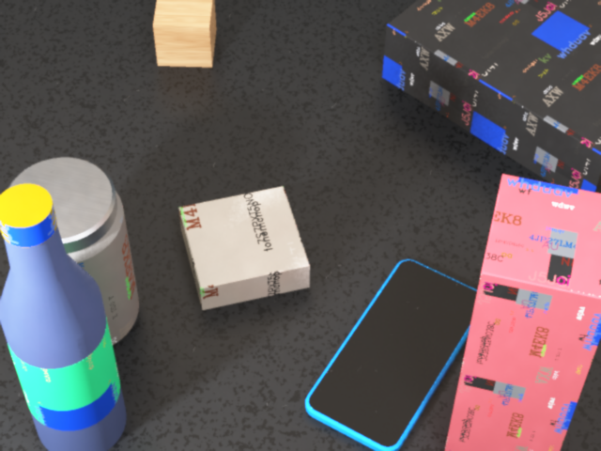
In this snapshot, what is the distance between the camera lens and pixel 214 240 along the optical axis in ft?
2.965

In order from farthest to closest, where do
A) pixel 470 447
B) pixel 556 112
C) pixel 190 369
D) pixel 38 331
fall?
pixel 556 112
pixel 190 369
pixel 470 447
pixel 38 331

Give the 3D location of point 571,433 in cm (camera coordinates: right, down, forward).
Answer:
(18.1, 13.9, 84.2)

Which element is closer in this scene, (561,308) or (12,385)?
(561,308)

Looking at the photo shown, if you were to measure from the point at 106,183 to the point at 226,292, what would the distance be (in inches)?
5.34

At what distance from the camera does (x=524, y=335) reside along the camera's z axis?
70.0 centimetres

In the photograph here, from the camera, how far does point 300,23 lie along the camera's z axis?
108.3cm

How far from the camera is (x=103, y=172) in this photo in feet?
2.653

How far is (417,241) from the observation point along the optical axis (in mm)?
939

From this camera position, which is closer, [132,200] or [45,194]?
[45,194]

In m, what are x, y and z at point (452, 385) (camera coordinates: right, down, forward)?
(0.104, 0.110, 0.864)

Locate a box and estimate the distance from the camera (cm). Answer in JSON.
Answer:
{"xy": [244, 247], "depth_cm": 90.0}

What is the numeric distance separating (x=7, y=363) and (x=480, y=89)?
0.406m

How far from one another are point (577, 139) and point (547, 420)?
0.248 meters

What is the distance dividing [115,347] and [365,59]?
1.112 ft

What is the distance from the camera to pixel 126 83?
3.405 feet

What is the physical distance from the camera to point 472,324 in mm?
704

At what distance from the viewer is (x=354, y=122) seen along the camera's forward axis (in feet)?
3.321

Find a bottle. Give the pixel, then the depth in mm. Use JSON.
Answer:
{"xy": [57, 330], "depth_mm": 713}
